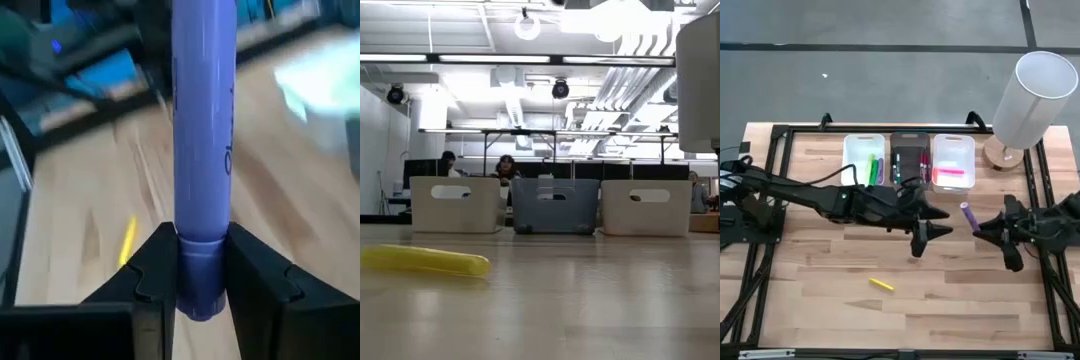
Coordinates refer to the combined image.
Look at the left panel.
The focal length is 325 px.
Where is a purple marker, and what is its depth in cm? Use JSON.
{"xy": [202, 131], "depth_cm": 8.5}
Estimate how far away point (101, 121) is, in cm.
72.6
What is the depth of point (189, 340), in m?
0.340
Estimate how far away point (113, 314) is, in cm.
3.5
